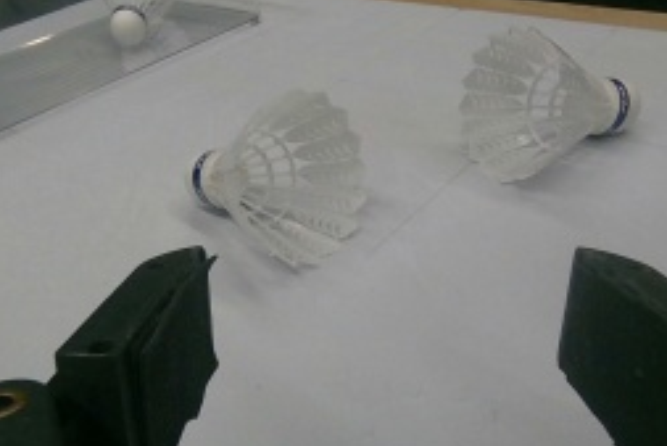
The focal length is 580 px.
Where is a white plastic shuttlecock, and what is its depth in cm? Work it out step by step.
Position in the image: (539, 104)
Edge pixels: (506, 32), (566, 152)
Size in pixels = √((566 - 506)² + (152 - 32)²) = 134 px
Real size ≈ 5.6 cm
Distance = focal length · real size / size in pixels = 580 · 5.6 / 134 = 24.2 cm
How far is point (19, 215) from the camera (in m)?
0.275
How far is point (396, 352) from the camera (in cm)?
18.4
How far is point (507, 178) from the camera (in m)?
0.248
